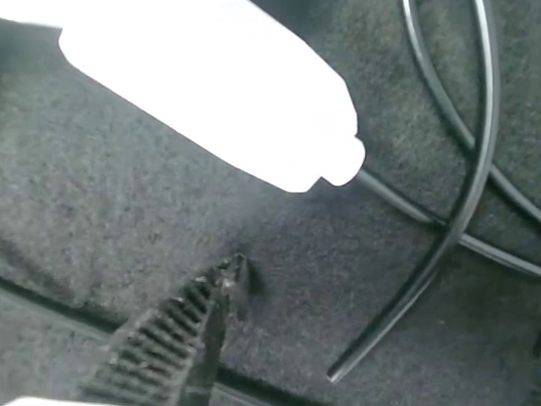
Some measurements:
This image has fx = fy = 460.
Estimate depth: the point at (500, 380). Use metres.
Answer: 0.123
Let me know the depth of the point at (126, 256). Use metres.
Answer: 0.113
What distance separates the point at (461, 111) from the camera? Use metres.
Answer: 0.101
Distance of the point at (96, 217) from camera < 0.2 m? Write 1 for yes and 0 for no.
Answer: 1
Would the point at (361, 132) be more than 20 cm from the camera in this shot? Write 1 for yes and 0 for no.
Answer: 0
